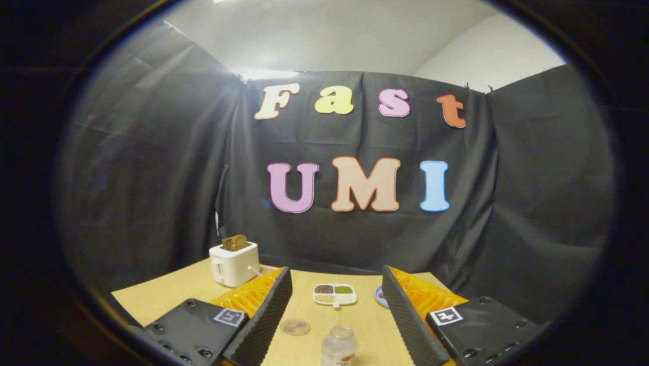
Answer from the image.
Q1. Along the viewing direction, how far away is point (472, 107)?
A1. approx. 833mm

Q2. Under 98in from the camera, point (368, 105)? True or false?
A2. true

